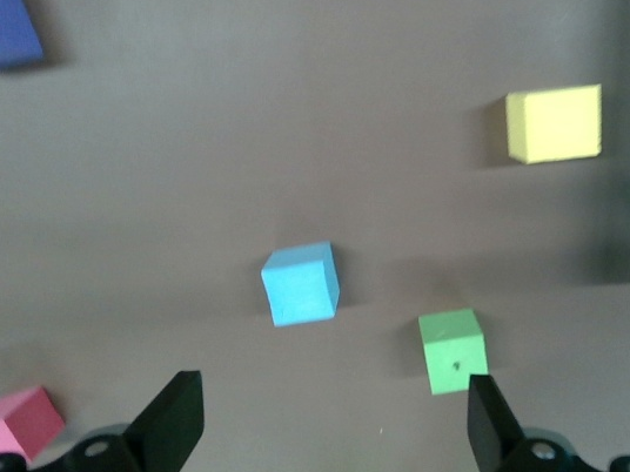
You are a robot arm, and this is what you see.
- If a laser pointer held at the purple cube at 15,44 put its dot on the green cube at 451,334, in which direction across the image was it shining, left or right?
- Right.
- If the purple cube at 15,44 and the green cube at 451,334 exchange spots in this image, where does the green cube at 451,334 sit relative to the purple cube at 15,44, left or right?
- Left.
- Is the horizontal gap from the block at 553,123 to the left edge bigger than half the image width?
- Yes.
